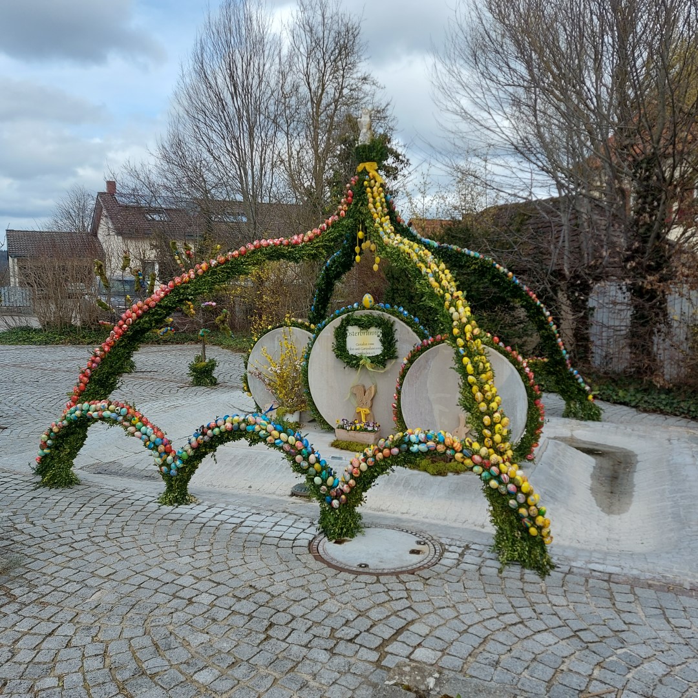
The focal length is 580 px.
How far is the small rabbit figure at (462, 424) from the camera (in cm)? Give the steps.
Endpoints: (464, 414), (455, 437)
True size ~ 30.0 cm
Size in the image = sqrt((464 - 455)**2 + (437 - 414)**2) = 25 px
Distance from the camera = focal length * true size / size in the image = 580 * 30.0 / 25 = 696.0 cm
